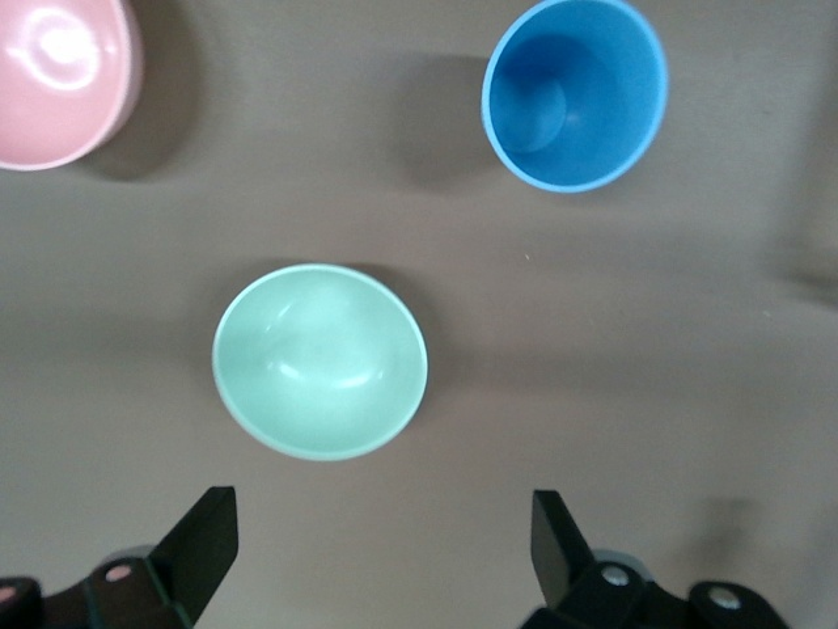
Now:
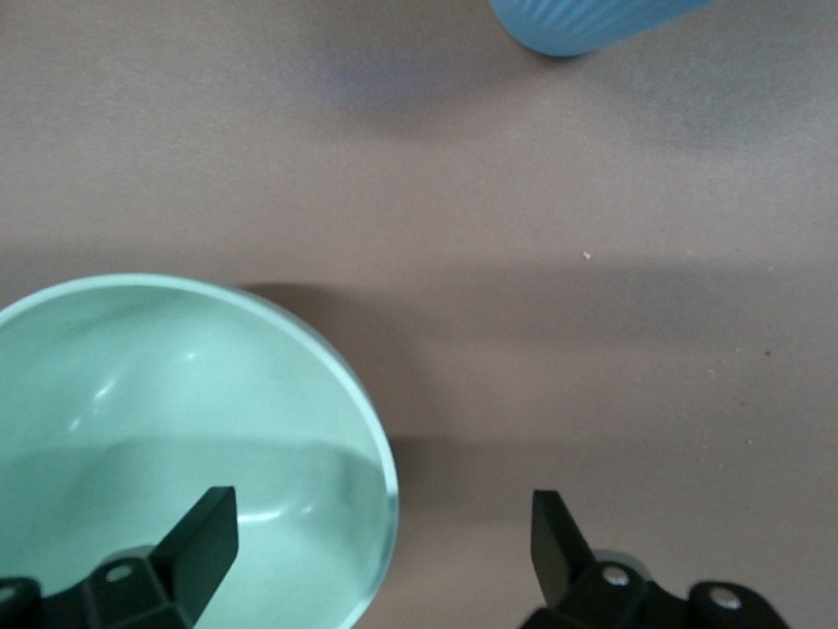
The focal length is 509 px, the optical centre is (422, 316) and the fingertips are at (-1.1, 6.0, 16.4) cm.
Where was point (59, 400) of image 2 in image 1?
[263, 318]
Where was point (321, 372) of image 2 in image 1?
[391, 307]
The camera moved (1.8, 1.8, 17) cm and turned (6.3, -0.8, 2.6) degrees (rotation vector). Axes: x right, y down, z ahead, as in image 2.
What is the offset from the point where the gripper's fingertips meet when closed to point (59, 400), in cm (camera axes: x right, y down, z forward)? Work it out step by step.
Match in image 1: (263, 318)
Lens distortion: small
Without the rotation = (263, 318) rotated by (-6.3, 0.8, -2.6) degrees = (271, 381)
Shift in x = 271 - 59 = 212 px
Pixels from centre = 271 - 422 = -151 px
Depth = (focal length · move right - pixels from centre · move ahead) / shift = (509 · 1.8 - (-151) · 17) / 212 = (916.2 - (-2567)) / 212 = 3483.2 / 212 = 16.4 cm
Right of the camera = (x - centre x) · depth / focal length = (59 - 422) · 16.4 / 509 = -11.7 cm
Down from the camera = (y - centre y) · depth / focal length = (400 - 316) · 16.4 / 509 = 2.7 cm
From the fingertips = (right, down, depth) - fingertips = (-11.7, 2.7, 16.4) - (-1.1, 6.0, 16.4) = (-10.6, -3.3, 0.0) cm
Would closing now pinch that exact spot? no
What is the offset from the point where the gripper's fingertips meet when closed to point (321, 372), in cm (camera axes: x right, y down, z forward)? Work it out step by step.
Match in image 1: (391, 307)
Lens distortion: small
Without the rotation = (391, 307) rotated by (-6.3, 0.8, -2.6) degrees = (399, 364)
Shift in x = 399 - 321 = 78 px
Pixels from centre = 399 - 422 = -23 px
Depth = (focal length · move right - pixels from centre · move ahead) / shift = (509 · 1.8 - (-23) · 17) / 78 = (916.2 - (-391)) / 78 = 1307.2 / 78 = 16.8 cm
Right of the camera = (x - centre x) · depth / focal length = (321 - 422) · 16.8 / 509 = -3.3 cm
Down from the camera = (y - centre y) · depth / focal length = (372 - 316) · 16.8 / 509 = 1.8 cm
From the fingertips = (right, down, depth) - fingertips = (-3.3, 1.8, 16.8) - (-1.1, 6.0, 16.4) = (-2.2, -4.2, 0.4) cm
Would closing now pinch that exact spot? no
